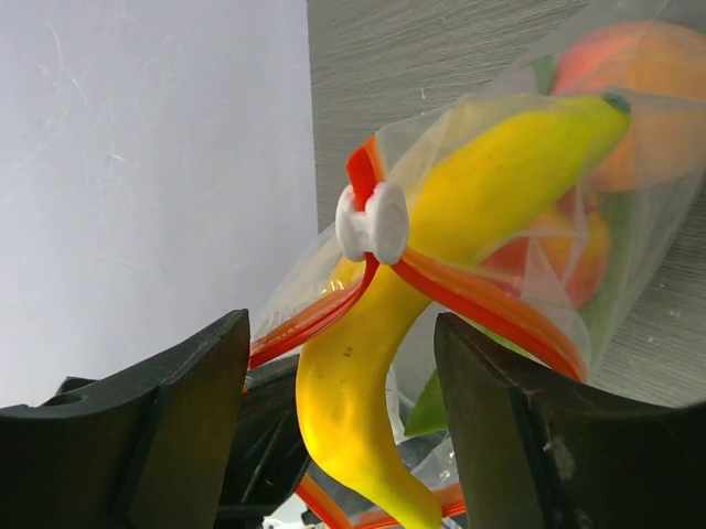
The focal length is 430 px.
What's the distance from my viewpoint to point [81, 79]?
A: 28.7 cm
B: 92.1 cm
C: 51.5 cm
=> C
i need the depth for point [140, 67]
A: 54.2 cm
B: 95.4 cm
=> A
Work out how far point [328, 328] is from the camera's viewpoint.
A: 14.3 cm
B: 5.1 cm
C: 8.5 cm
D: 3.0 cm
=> A
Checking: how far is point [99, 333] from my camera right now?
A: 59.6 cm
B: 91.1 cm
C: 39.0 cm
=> A
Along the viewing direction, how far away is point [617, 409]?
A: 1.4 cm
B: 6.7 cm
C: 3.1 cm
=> B
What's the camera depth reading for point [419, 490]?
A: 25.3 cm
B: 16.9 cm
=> B
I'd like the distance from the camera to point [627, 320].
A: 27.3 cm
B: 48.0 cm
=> A
